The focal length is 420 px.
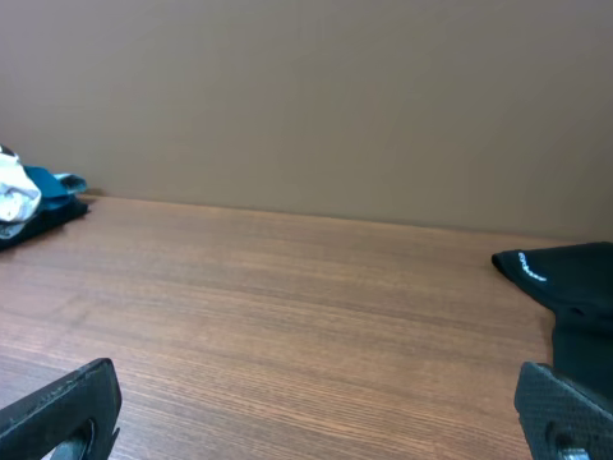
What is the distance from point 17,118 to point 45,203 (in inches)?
9.61

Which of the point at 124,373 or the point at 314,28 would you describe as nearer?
the point at 124,373

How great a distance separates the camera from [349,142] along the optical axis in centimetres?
59.8

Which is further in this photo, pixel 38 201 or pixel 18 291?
pixel 38 201

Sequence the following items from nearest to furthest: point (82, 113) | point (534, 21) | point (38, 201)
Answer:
1. point (534, 21)
2. point (38, 201)
3. point (82, 113)

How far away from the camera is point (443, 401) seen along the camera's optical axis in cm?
32.1

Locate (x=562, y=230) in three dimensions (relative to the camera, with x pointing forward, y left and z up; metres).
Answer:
(0.558, -0.358, -0.001)

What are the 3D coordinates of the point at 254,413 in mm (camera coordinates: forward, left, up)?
(321, 39, -141)

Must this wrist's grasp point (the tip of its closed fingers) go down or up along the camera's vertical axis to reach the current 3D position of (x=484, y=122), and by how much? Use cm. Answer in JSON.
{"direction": "up", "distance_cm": 17.6}

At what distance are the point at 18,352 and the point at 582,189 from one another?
26.30 inches

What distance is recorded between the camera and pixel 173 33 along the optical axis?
61.0cm

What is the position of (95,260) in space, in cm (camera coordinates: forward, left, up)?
(56.1, 27.9, -4.0)

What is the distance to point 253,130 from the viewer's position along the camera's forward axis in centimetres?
63.9

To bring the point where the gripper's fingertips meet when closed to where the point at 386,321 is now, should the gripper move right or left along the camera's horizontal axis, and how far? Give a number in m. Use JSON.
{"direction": "right", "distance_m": 0.077}

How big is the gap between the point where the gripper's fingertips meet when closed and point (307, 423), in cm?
24.1

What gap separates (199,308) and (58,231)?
342 millimetres

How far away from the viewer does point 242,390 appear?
343 millimetres

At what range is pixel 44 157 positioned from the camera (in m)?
0.80

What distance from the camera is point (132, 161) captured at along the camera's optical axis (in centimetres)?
73.9

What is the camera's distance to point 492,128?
1.734 ft

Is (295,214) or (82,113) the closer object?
(295,214)

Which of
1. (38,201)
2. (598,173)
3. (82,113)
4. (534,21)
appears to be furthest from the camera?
(82,113)

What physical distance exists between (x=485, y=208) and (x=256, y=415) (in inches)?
16.85

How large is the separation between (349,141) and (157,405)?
417mm

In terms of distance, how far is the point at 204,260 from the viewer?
1.799 ft

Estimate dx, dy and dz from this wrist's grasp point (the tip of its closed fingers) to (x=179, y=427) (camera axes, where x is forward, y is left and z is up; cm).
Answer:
(21.7, 9.9, -11.2)

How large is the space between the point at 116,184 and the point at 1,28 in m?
0.30
